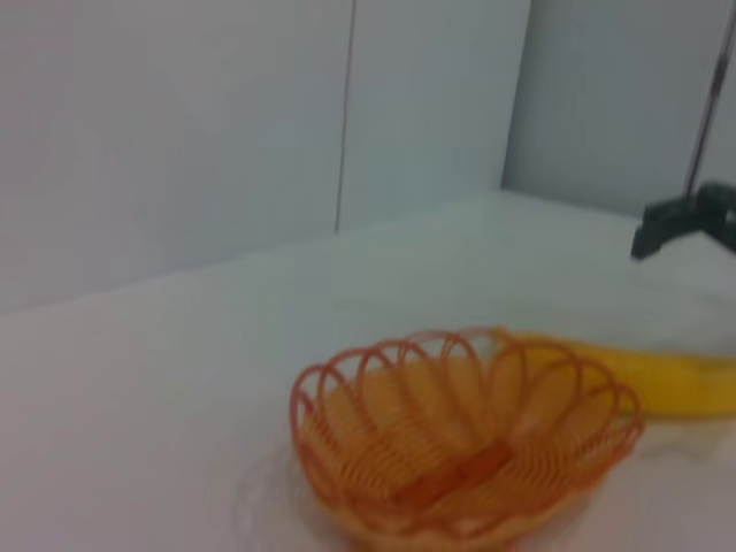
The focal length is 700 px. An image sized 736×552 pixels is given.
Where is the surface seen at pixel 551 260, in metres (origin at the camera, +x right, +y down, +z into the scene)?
(0.187, -0.018, 0.689)

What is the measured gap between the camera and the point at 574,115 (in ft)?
3.102

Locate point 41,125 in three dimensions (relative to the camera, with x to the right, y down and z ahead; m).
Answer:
(-0.202, -0.097, 0.449)

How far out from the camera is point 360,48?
2.208 ft

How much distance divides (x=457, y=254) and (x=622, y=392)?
12.35 inches

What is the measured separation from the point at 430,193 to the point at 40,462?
619 millimetres

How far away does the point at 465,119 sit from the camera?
87.4 centimetres

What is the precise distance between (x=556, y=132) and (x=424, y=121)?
0.256 metres

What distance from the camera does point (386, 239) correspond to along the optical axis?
27.86 inches

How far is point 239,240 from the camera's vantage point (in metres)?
0.623

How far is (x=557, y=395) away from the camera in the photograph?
1.204ft

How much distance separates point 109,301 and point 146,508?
0.235m

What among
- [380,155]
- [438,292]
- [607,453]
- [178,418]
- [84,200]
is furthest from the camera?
[380,155]

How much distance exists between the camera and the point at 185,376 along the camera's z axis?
16.10 inches

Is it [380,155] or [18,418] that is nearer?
[18,418]

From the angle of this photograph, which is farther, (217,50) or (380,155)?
(380,155)

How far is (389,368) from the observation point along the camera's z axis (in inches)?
13.78

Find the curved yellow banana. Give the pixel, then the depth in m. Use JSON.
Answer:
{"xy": [673, 381], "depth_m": 0.408}
